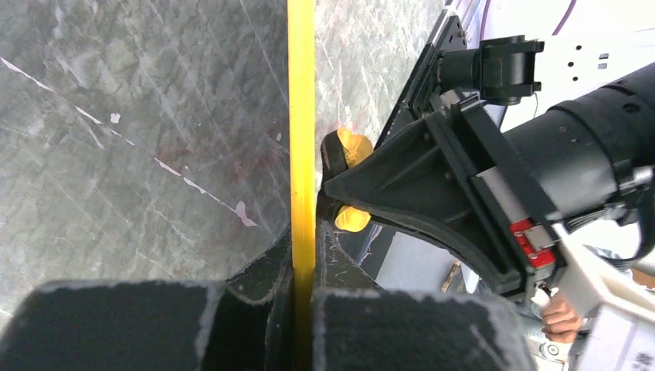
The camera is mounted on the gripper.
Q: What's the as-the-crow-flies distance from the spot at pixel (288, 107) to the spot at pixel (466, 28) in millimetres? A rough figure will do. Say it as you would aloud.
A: Four hundred thirty-eight millimetres
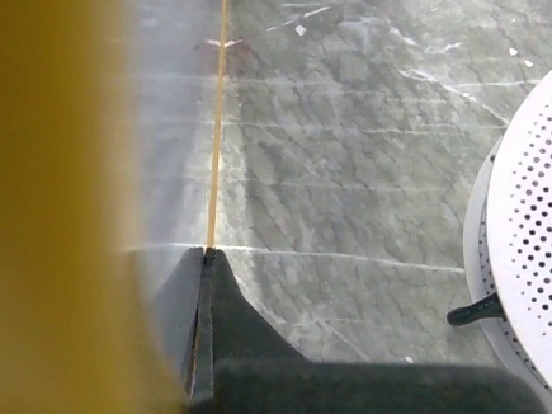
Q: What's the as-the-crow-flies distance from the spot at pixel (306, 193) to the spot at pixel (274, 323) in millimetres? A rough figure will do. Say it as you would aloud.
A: Seventy-five millimetres
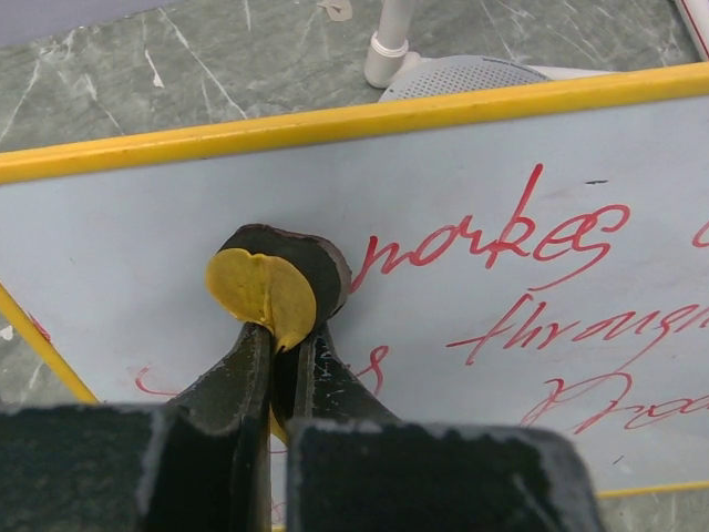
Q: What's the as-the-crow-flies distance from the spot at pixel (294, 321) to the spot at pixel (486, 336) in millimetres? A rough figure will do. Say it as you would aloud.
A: Eighty-nine millimetres
